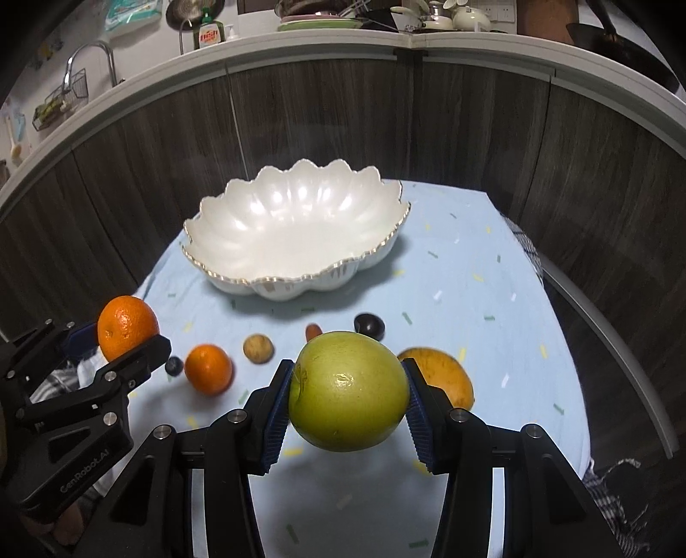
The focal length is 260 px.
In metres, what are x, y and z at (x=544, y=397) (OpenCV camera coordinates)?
(0.182, 0.094, 0.180)

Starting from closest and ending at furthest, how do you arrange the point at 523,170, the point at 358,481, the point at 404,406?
the point at 404,406
the point at 358,481
the point at 523,170

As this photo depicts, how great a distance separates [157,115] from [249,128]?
0.705 ft

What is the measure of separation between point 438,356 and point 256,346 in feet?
0.504

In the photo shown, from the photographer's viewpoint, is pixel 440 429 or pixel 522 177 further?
pixel 522 177

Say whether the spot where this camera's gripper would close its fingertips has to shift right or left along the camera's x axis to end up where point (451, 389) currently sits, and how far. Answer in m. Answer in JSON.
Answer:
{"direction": "right", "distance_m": 0.074}

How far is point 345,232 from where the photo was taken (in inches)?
13.98

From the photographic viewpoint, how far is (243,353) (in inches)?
9.41

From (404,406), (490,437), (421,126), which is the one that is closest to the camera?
(490,437)

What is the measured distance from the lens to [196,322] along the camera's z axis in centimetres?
26.5

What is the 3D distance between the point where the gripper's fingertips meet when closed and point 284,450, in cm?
10.7

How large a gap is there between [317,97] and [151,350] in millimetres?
588

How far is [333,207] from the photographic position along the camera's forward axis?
39.1 cm

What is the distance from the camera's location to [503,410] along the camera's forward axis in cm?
18.2

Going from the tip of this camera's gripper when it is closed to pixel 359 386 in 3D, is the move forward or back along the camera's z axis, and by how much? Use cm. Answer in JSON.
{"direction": "back", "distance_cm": 5.0}

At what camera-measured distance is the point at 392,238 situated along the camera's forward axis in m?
0.247

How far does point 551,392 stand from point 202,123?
0.702 m

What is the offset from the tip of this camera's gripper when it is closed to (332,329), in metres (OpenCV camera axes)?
(-0.015, -0.003, 0.126)

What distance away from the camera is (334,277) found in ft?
0.763

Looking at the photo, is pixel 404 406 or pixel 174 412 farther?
pixel 174 412

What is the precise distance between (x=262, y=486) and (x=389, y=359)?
158 millimetres

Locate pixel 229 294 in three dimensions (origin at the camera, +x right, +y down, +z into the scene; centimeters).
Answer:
(-14.0, -0.1, 29.3)

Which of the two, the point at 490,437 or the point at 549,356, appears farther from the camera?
the point at 549,356

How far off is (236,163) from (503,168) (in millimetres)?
558

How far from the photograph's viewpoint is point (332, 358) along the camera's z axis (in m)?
0.086

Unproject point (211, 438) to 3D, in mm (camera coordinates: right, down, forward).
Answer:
(-40, 42, 62)

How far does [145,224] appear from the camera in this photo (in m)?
0.484
